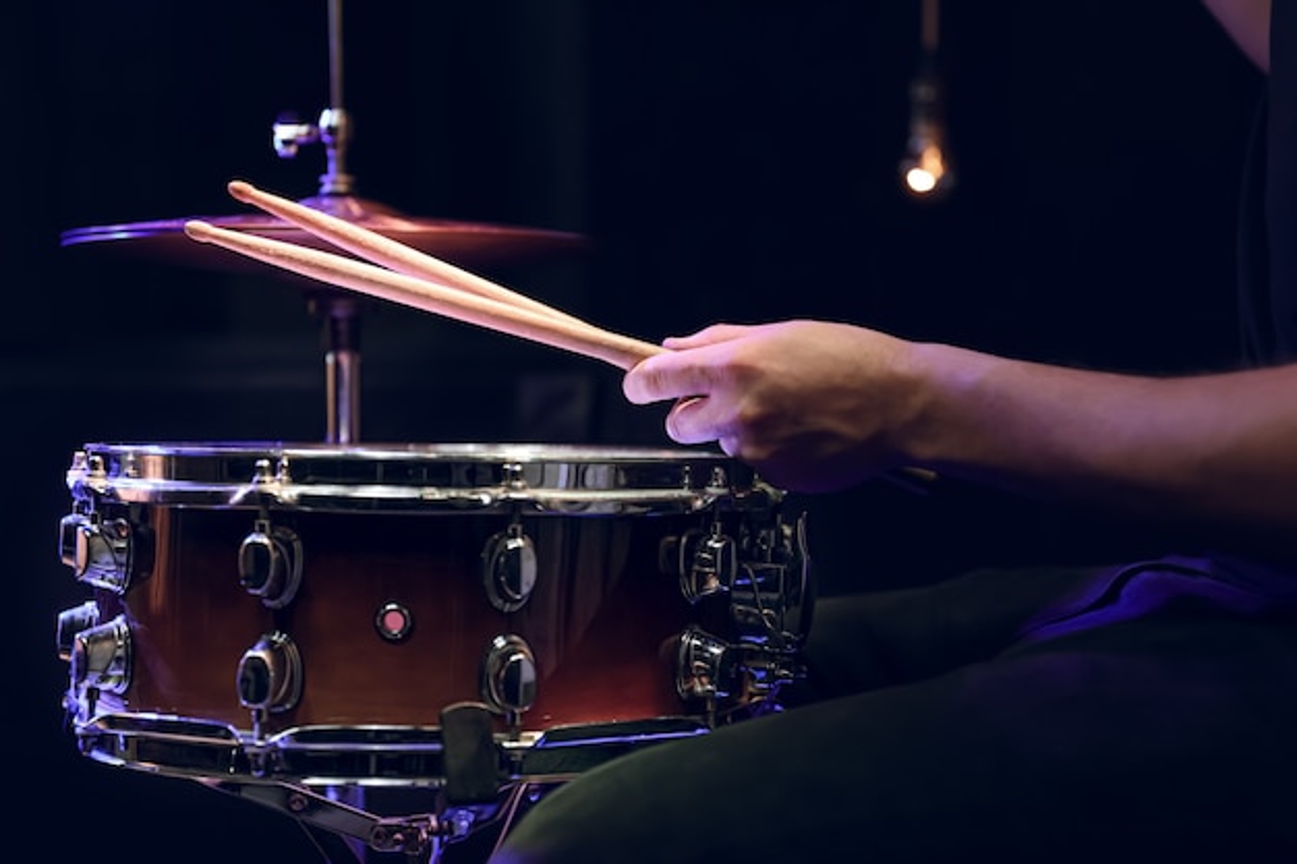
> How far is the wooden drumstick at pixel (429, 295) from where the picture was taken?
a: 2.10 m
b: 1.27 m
b
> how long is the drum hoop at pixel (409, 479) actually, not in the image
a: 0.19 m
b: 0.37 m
b
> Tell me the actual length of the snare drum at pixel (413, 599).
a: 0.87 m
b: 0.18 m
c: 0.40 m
c
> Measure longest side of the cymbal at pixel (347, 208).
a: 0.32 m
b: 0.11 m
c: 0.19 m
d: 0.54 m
a
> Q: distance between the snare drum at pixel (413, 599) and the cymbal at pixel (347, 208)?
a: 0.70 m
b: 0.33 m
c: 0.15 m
b
